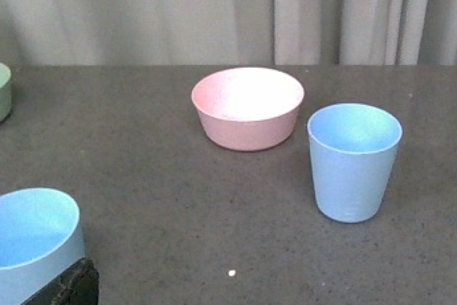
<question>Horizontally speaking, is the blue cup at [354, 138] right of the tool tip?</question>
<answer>Yes</answer>
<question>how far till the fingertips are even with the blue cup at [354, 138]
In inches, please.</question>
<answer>13.6</answer>
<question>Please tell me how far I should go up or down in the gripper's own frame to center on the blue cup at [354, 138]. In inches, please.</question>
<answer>down: 6.3</answer>
